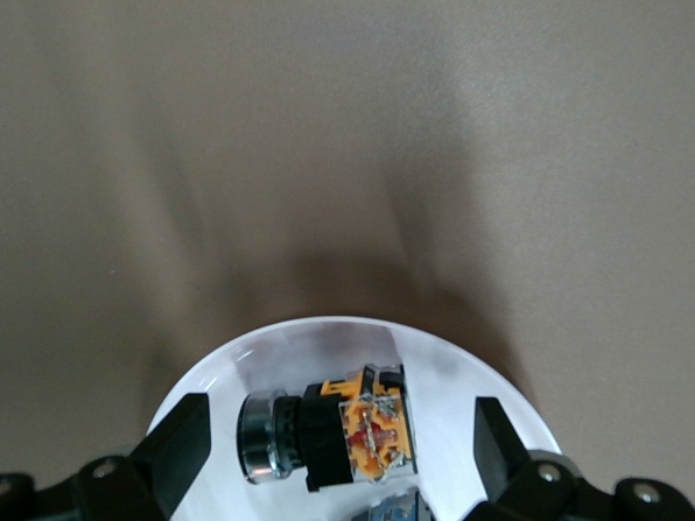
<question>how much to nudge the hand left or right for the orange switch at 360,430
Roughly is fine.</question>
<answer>right 5 mm</answer>
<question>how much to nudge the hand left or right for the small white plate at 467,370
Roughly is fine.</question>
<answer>right 49 mm</answer>
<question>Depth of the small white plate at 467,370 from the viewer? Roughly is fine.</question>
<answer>187 mm</answer>
